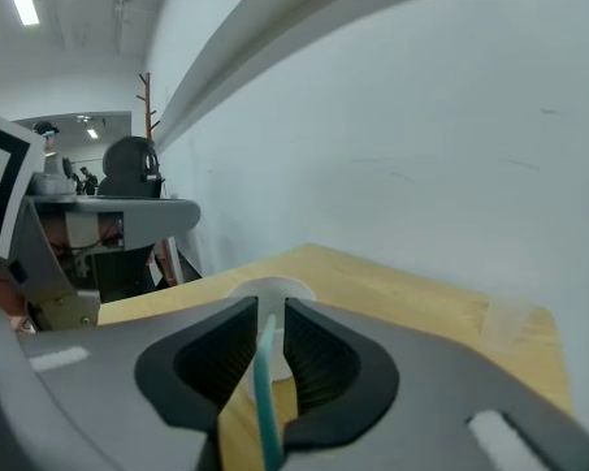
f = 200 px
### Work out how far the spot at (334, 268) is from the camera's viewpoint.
It's about 45.2 cm away.

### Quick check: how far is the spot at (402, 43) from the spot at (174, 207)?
About 48.5 cm apart.

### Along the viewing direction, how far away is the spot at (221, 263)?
I'd estimate 117.3 cm.

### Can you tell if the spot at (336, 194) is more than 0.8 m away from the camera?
no

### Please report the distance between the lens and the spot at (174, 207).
It's roughly 12.0 cm from the lens.

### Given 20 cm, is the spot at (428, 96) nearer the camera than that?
no

